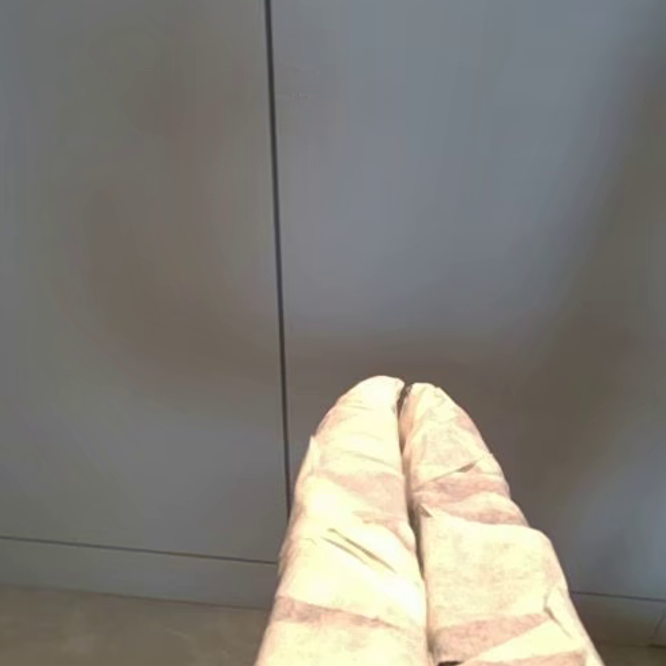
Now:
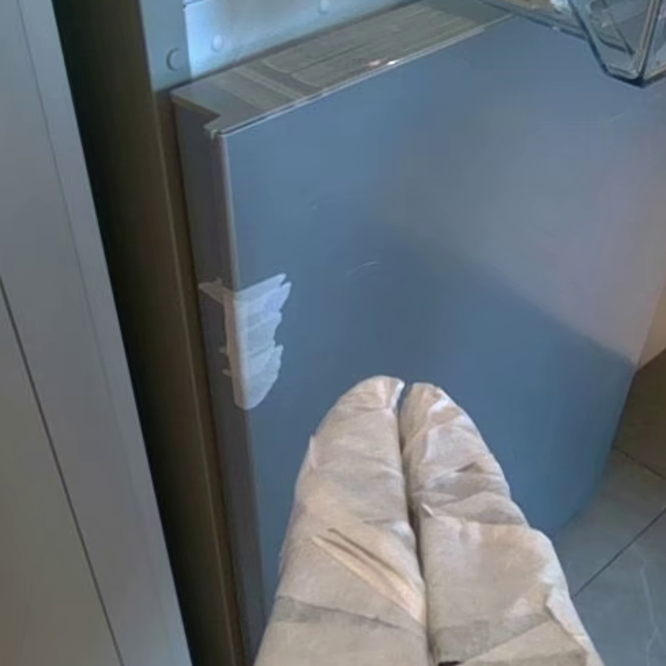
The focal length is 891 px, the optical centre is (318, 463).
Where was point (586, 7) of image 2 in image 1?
out of view
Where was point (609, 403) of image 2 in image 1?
out of view
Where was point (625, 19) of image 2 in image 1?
out of view
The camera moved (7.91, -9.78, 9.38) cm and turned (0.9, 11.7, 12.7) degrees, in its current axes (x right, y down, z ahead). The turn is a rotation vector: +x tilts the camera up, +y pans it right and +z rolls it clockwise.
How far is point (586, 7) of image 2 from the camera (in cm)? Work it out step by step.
Same point in image 1: out of view, so can't triangulate
Estimated depth ≈ 35.0 cm
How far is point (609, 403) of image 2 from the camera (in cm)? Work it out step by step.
Same point in image 1: out of view, so can't triangulate
Estimated depth ≈ 108.8 cm
